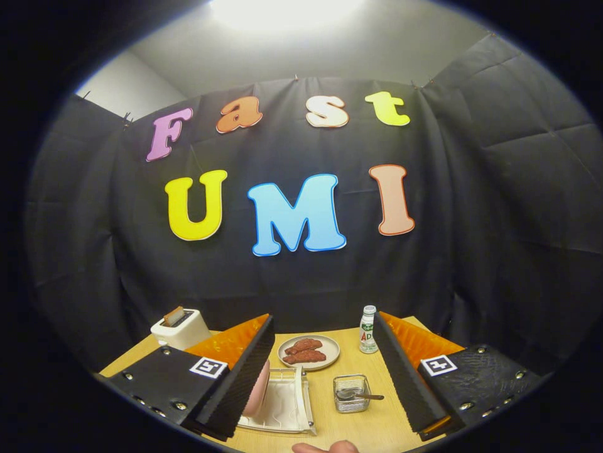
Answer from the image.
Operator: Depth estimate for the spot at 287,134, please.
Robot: 72.7 centimeters
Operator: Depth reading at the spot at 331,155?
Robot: 71.5 centimeters
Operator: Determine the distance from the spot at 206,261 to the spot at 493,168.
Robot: 116.5 centimeters
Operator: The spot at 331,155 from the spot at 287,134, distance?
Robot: 19.7 centimeters
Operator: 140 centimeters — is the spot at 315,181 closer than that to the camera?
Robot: Yes
